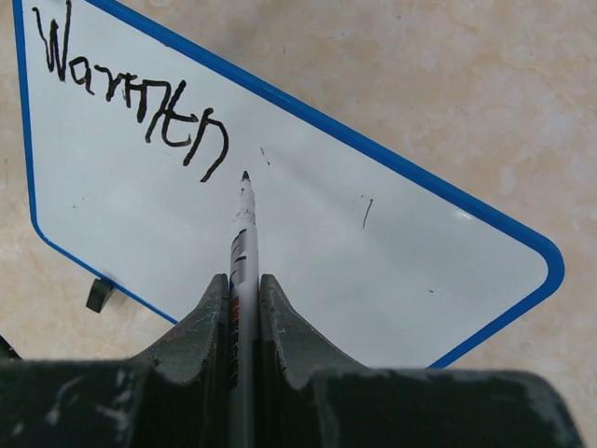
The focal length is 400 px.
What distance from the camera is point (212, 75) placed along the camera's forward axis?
0.18 meters

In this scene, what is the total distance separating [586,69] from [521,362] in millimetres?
270

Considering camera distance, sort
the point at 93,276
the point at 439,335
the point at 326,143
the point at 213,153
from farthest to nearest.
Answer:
the point at 93,276 → the point at 439,335 → the point at 213,153 → the point at 326,143

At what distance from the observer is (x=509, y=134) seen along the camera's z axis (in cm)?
38.1

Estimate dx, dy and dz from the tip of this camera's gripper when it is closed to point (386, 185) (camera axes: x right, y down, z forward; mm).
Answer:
(60, -40, 50)

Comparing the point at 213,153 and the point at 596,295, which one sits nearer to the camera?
the point at 213,153

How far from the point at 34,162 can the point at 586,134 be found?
457 mm

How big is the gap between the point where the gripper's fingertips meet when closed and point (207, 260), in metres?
0.12

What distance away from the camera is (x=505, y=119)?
15.03 inches

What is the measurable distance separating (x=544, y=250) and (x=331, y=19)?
28.7 cm

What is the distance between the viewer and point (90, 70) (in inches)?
8.02

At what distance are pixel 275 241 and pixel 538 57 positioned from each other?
32.3cm

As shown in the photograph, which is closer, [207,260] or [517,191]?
[207,260]

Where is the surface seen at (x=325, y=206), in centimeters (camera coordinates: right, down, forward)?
(1.3, -0.9, 21.4)

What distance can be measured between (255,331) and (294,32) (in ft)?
1.12

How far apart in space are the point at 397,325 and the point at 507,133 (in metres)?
0.23

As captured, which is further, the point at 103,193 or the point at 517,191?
the point at 517,191

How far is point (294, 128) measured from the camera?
0.18 metres

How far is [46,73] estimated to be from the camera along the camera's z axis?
8.40 inches

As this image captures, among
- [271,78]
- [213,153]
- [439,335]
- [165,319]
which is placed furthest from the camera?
[271,78]

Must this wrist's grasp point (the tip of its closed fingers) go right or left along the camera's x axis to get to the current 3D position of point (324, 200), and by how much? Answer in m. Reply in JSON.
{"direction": "right", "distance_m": 0.031}

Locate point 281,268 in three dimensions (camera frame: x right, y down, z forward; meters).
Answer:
(-0.011, 0.027, 0.246)

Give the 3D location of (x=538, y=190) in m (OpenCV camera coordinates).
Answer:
(0.211, -0.029, 0.377)

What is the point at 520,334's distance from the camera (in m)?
0.36

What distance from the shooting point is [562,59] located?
0.39 metres

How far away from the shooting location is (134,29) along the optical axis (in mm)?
184

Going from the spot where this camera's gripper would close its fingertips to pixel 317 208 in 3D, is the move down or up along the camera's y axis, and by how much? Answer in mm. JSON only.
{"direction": "up", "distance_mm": 30}
